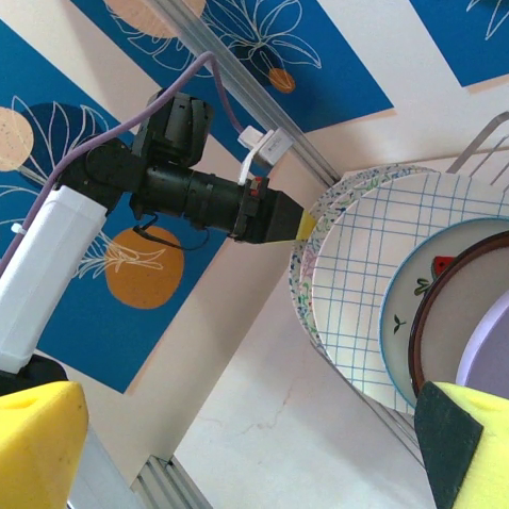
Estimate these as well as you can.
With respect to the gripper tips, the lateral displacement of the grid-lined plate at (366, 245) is 12.2 cm right.
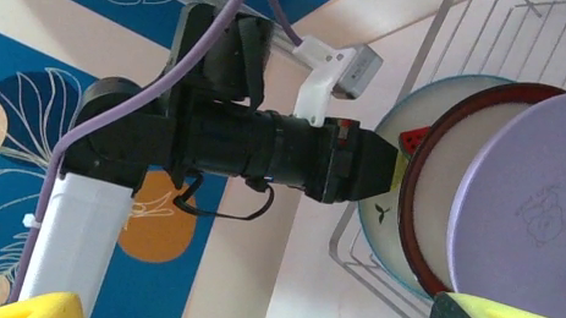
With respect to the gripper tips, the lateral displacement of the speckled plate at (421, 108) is 14.1 cm right.
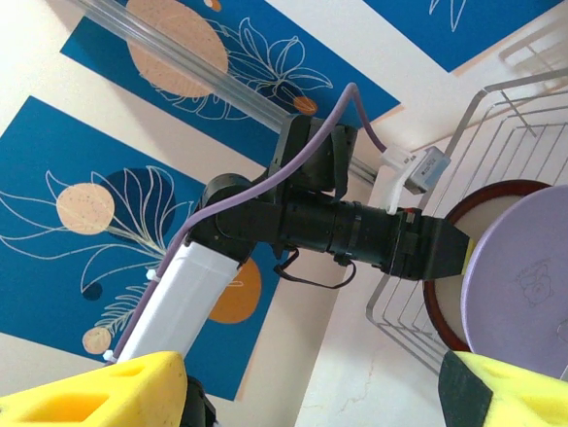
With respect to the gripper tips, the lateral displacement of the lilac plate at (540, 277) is 20.1 cm right.
